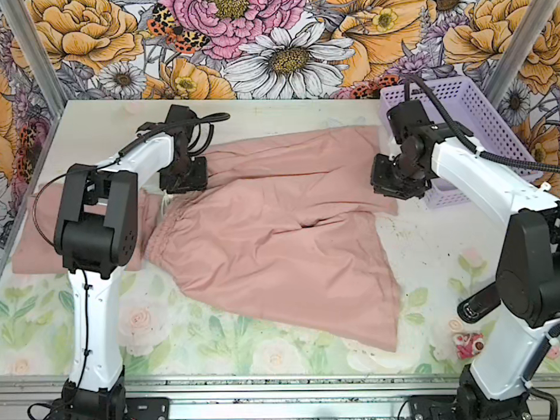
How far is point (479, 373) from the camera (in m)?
0.655
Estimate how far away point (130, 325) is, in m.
0.860
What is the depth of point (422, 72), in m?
1.205
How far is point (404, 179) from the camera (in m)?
0.804
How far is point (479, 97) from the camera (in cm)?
115.7
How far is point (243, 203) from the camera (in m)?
0.955
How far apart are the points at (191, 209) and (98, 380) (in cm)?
37.8
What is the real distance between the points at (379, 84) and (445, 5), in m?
0.268
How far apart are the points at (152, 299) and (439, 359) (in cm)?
55.5
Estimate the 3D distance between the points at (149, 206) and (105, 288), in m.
0.417
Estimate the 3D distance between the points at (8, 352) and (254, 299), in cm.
46.3
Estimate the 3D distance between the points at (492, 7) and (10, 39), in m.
1.126
